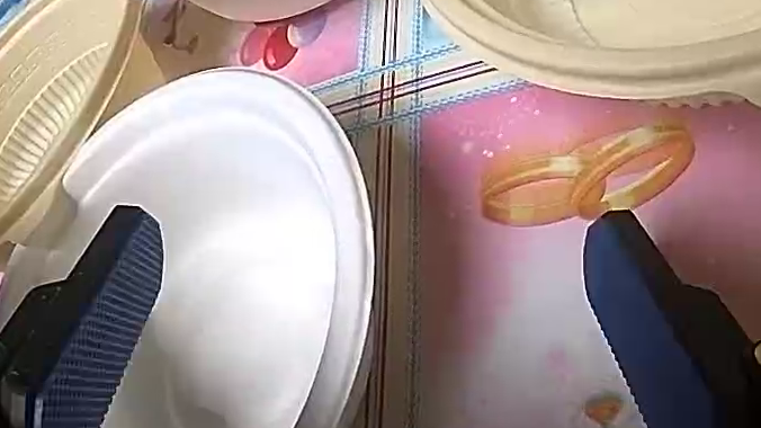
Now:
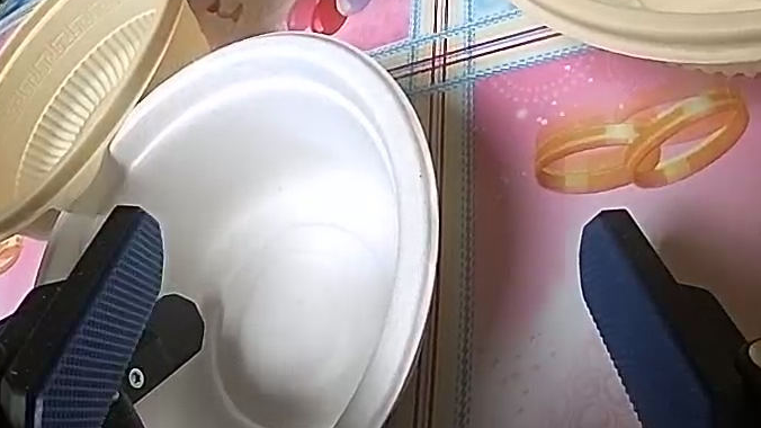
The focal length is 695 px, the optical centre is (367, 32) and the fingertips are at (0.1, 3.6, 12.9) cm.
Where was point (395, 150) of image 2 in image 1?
[334, 187]
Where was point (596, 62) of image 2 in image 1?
[539, 96]
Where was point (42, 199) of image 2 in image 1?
out of view
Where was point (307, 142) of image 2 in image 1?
[251, 177]
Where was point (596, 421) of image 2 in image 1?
out of view
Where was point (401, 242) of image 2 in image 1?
[339, 278]
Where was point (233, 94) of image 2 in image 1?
[178, 129]
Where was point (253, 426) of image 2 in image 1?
out of view
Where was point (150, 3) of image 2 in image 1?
[103, 37]
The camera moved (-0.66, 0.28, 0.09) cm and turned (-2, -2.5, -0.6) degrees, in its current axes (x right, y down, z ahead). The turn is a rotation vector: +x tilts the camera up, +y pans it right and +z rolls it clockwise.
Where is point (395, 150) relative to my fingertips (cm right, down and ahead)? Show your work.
In image 1: (334, 187)
Lens distortion: small
With the camera's turn undone = (334, 187) rotated by (2, 2.5, 0.6) degrees = (363, 161)
Disparity in x = 363 − 395 = -32 px
Pixels from centre = 363 − 367 = -4 px
Depth = (focal length × move right − pixels from centre × move ahead) / disparity = (695 × (-0.66) − (-4) × 0.09) / (-32) = (-458.7 − (-0.36)) / (-32) = -458.34 / (-32) = 14.3 cm
Right of the camera = (x − centre x) × depth / focal length = (395 − 367) × 14.3 / 695 = 0.6 cm
Down from the camera = (y − centre y) × depth / focal length = (150 − 32) × 14.3 / 695 = 2.4 cm
From the fingertips = (right, down, depth) − fingertips = (0.6, 2.4, 14.3) − (0.1, 3.6, 12.9) = (0.5, -1.2, 1.4) cm
Between the fingers? no
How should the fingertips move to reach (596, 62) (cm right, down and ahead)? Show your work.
In image 1: (539, 96)
Lens distortion: too large to triangulate
Estimated depth ≈ 17.9 cm
Right of the camera ≈ 6.1 cm
Down from the camera ≈ 0.8 cm
From the fingertips = (right, down, depth) − fingertips = (6.1, 0.8, 17.9) − (0.1, 3.6, 12.9) = (6.0, -2.8, 5.0) cm
Between the fingers? no
